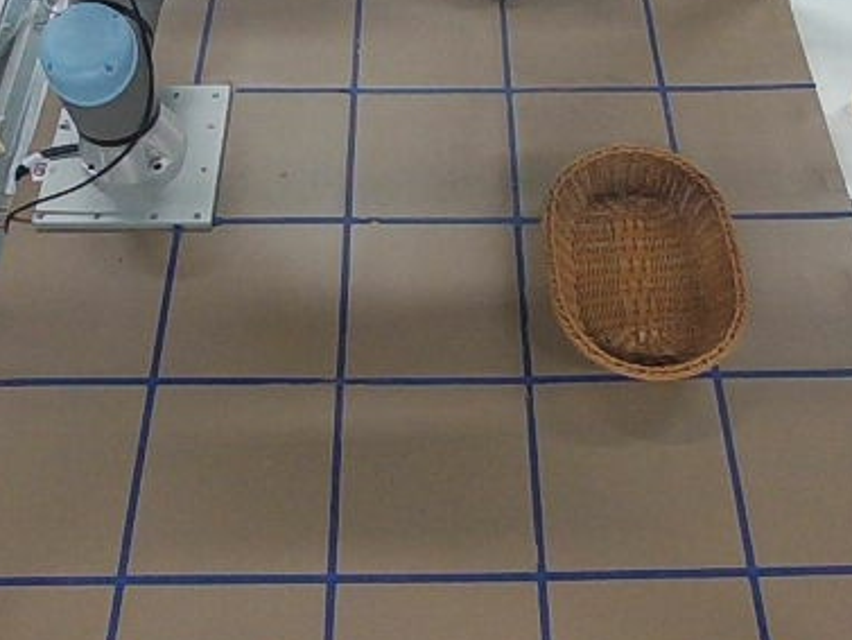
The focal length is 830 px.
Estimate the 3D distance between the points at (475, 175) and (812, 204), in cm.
48.1
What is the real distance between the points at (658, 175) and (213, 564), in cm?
76.7
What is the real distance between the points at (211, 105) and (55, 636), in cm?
74.5
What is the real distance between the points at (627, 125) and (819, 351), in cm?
42.4
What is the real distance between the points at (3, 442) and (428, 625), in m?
0.564
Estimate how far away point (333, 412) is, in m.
1.040
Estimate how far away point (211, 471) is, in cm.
100.8
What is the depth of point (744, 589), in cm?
93.8
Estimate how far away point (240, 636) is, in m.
0.920
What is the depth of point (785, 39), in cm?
134.7
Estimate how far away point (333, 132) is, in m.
1.261
